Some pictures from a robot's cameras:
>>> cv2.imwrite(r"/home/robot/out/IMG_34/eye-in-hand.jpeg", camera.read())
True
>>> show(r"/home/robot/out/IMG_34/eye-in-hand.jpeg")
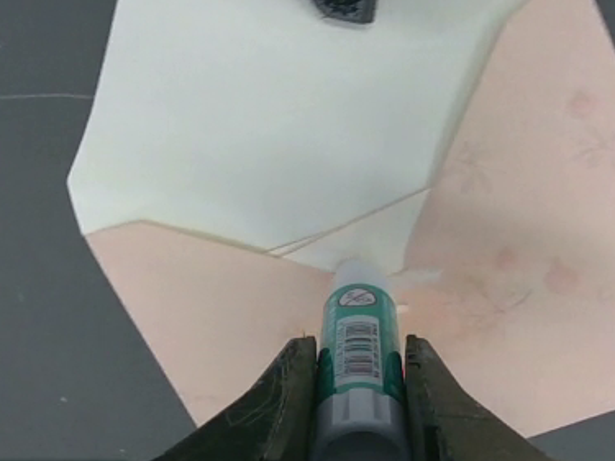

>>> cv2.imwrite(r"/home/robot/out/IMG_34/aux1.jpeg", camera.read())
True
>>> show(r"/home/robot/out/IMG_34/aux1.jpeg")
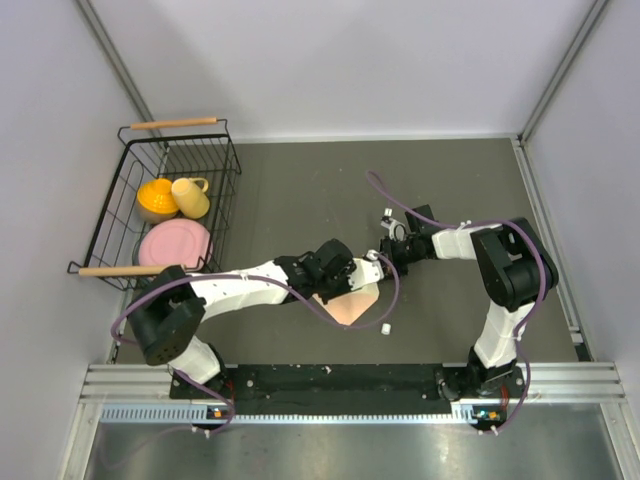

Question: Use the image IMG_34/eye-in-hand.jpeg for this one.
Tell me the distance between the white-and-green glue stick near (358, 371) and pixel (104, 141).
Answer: 117 mm

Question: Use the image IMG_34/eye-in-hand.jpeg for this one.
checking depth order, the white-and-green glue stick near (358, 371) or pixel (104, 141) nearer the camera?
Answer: the white-and-green glue stick near (358, 371)

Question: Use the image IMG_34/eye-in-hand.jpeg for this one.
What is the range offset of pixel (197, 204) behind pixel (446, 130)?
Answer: 28 mm

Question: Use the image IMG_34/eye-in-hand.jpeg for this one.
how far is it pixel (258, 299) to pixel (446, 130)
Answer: 76 mm

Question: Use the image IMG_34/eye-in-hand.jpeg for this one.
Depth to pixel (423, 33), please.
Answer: 166 mm

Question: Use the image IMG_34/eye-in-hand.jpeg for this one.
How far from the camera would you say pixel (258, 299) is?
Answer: 198 mm

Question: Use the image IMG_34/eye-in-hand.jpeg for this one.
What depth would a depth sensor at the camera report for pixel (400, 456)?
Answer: 111 mm

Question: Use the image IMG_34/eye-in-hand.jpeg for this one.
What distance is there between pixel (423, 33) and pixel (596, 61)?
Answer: 43 mm

